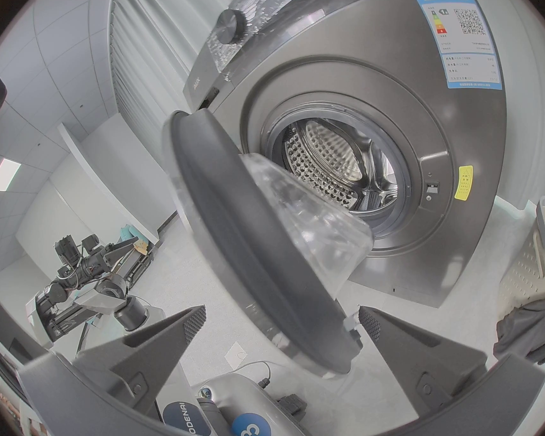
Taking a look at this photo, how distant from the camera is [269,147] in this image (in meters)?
0.33

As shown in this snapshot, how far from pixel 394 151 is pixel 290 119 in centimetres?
16.7

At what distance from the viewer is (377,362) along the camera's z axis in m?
0.34

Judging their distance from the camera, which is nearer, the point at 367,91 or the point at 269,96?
the point at 367,91

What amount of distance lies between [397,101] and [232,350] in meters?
0.94

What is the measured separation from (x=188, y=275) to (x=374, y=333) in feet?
5.04

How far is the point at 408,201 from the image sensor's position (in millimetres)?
212

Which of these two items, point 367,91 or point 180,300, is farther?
point 180,300

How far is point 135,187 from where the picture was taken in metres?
2.46

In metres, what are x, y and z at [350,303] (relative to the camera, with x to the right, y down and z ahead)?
(0.290, 0.318, 0.532)

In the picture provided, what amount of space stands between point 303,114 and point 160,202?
3404 mm

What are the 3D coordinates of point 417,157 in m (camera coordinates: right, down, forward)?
(0.190, -0.082, 0.166)

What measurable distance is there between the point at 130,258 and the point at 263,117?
2.72 metres

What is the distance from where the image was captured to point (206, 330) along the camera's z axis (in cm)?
77.0

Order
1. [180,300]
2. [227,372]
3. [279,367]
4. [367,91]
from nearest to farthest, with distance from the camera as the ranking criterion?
1. [367,91]
2. [279,367]
3. [227,372]
4. [180,300]

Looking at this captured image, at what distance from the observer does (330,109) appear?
199 millimetres

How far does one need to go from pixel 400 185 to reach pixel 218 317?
98.1cm

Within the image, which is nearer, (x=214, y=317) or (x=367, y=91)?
(x=367, y=91)

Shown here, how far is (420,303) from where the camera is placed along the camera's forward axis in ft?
1.25

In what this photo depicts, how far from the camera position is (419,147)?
0.15 metres

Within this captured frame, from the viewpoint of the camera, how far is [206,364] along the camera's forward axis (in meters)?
0.60

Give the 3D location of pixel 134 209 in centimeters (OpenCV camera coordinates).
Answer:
(-243.3, -17.9, 243.4)

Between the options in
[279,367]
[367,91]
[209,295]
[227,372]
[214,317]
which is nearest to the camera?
[367,91]
